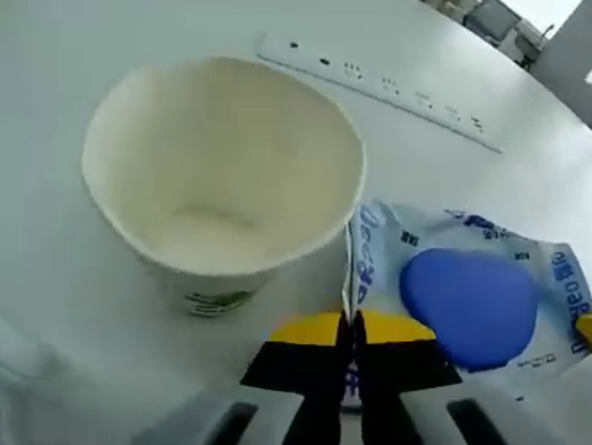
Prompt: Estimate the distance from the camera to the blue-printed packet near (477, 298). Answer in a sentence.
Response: The image puts the blue-printed packet near (477, 298) at a depth of 15.1 centimeters.

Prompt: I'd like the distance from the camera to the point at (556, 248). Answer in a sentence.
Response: The point at (556, 248) appears at a camera distance of 17.6 centimeters.

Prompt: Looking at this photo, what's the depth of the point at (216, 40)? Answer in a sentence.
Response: In this image, the depth of the point at (216, 40) is roughly 22.1 centimeters.

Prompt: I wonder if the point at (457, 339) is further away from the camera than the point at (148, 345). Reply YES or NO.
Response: YES

